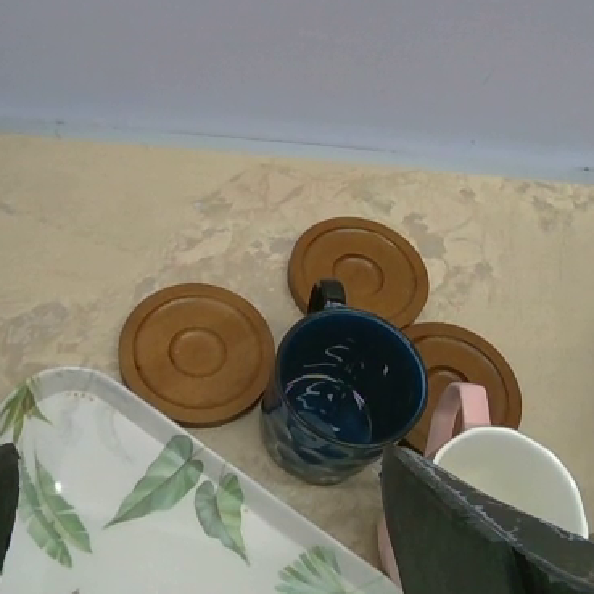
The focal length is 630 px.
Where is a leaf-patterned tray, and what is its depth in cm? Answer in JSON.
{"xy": [142, 535], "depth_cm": 38.1}
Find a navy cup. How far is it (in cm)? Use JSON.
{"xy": [345, 391], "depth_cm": 41.7}
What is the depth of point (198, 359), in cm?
43.9
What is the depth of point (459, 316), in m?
0.488
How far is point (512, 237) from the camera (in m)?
0.531
